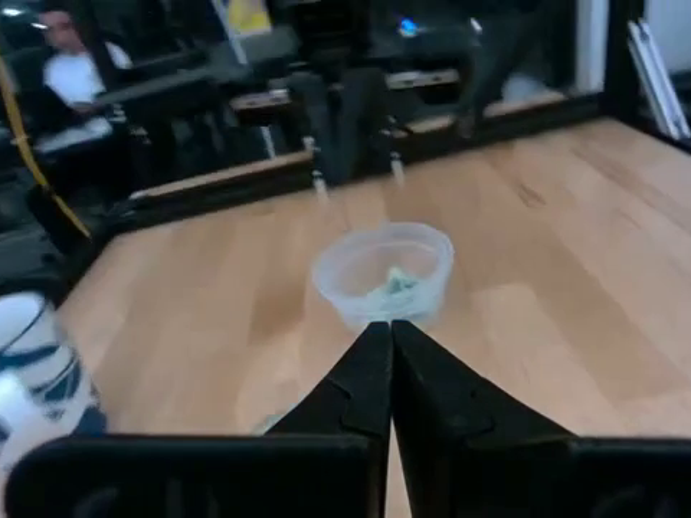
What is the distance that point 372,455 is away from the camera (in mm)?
35

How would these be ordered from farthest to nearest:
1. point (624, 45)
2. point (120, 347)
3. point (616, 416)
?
point (624, 45) → point (120, 347) → point (616, 416)

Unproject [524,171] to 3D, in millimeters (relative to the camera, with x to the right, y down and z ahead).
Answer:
(201, -98, 522)

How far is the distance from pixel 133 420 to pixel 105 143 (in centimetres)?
171.8

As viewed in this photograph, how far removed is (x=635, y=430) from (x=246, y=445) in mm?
273

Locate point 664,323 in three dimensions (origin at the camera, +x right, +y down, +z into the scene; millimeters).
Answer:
(206, 41, 297)

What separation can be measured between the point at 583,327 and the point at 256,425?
8.98 inches

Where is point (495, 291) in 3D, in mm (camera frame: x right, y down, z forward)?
(117, 25, 363)

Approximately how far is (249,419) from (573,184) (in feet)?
1.256

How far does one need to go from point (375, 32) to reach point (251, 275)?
0.261 metres

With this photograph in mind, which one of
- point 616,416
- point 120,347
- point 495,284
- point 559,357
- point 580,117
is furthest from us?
point 580,117

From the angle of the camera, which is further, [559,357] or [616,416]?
[559,357]

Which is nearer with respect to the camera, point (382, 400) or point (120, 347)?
point (382, 400)

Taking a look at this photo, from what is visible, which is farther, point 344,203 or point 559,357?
point 344,203

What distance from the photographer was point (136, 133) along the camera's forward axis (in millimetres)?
975

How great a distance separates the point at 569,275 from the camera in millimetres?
357

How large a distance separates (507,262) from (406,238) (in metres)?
0.092

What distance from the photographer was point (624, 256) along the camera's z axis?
361mm

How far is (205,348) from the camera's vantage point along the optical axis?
39.2cm

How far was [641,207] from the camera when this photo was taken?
409mm

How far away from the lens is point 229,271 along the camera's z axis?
494 mm

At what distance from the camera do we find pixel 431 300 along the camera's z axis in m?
0.312

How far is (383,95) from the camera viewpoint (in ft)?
1.099
